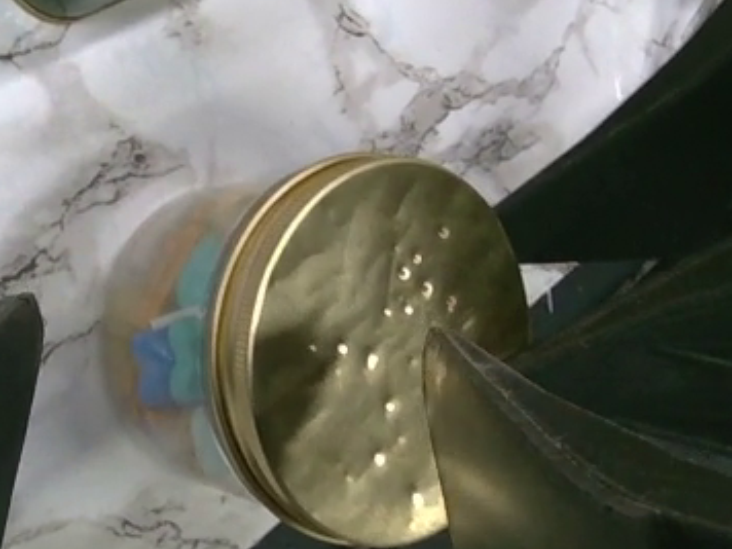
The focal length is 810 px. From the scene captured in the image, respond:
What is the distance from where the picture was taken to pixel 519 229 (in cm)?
22.0

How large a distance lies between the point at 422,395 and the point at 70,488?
89mm

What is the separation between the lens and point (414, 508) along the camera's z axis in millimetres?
174

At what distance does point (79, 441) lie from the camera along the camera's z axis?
19.2cm

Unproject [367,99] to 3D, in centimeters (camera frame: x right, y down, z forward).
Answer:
(0.0, -5.6, 25.8)

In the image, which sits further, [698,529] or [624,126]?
[624,126]

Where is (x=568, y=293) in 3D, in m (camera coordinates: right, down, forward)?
(0.080, 0.007, 0.335)

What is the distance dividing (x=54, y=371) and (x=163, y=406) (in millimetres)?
33

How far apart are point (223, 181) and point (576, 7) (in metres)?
0.191

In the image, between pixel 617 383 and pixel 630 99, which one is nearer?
pixel 617 383

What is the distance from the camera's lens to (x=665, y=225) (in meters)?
0.221

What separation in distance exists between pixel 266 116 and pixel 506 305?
0.290 feet

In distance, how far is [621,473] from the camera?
0.085 m

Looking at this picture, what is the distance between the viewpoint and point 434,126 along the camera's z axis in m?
0.280

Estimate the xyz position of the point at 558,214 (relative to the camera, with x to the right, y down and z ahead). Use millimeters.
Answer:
(49, -16, 218)

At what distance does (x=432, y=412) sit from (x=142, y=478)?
0.094 meters

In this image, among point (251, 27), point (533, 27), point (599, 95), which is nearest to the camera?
point (251, 27)

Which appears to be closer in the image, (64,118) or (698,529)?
(698,529)

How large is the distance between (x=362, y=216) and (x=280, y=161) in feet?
0.251

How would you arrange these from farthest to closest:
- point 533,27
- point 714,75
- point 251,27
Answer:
1. point 533,27
2. point 251,27
3. point 714,75

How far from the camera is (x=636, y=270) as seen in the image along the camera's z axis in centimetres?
36.7

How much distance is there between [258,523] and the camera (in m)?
0.230

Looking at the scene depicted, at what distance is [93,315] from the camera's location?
194 mm
